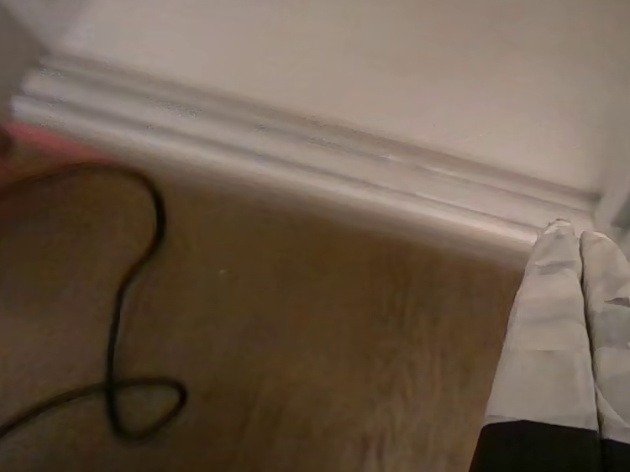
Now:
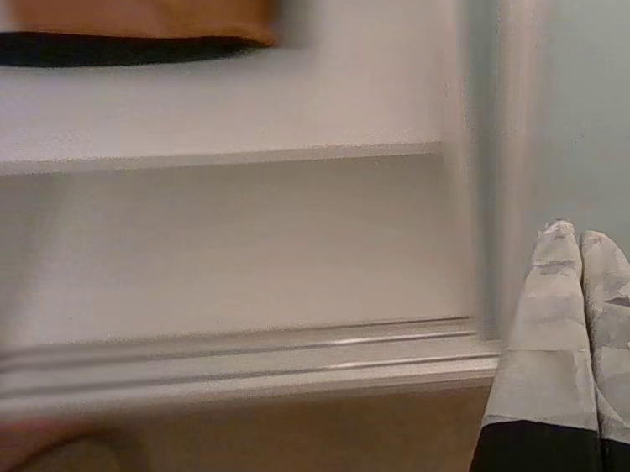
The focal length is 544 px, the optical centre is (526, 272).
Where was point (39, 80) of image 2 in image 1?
out of view
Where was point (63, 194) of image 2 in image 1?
out of view
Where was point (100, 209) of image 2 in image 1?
out of view
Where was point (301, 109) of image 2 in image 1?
out of view
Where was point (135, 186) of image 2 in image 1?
out of view
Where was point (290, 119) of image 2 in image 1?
out of view
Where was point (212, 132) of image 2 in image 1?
out of view
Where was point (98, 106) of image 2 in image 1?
out of view
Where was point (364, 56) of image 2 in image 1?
out of view
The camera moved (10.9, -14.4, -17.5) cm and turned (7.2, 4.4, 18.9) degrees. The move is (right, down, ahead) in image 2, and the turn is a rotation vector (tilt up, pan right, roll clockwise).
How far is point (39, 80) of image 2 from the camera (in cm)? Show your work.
Match in image 1: out of view, so can't triangulate
Depth ≈ 50.9 cm
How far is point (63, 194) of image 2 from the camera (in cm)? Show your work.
Match in image 1: out of view, so can't triangulate
Depth ≈ 96.8 cm
